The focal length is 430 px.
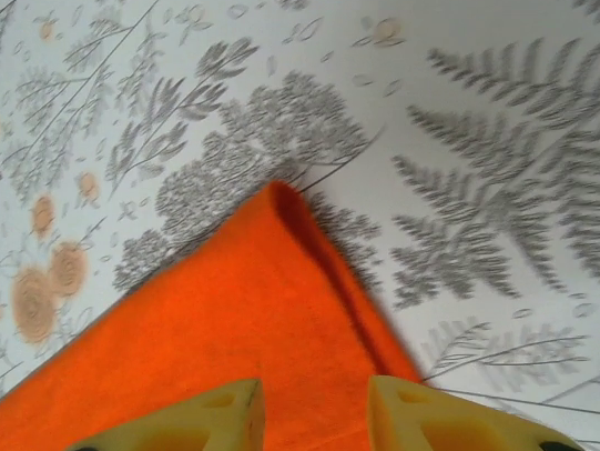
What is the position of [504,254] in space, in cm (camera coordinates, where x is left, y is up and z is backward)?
(-6.5, -0.9, -13.7)

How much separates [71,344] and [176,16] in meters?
0.181

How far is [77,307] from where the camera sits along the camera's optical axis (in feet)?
0.795

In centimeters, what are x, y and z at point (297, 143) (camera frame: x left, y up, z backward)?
(0.1, 3.2, -17.3)

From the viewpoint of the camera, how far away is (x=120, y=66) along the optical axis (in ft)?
0.735

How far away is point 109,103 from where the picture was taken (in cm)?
22.8

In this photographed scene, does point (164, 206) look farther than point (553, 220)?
Yes

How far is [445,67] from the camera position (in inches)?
5.73

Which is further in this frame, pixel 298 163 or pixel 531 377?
pixel 298 163

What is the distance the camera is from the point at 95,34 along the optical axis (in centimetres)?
23.3

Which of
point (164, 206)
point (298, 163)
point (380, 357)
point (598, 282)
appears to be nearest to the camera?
point (598, 282)

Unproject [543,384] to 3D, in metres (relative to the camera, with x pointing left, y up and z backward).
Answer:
(-0.076, -0.050, -0.131)

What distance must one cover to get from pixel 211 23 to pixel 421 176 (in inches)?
4.67

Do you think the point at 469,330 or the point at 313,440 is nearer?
the point at 469,330

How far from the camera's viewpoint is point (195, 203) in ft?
0.654

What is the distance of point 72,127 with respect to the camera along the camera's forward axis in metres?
0.243

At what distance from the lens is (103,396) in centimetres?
22.2

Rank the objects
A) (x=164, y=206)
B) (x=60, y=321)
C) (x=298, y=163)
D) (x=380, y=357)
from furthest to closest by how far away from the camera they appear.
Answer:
(x=60, y=321) → (x=164, y=206) → (x=298, y=163) → (x=380, y=357)

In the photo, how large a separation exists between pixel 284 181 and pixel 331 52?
53mm

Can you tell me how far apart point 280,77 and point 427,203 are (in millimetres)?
80

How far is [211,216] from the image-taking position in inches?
7.69

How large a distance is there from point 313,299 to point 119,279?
0.390ft

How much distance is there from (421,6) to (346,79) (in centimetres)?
3.5
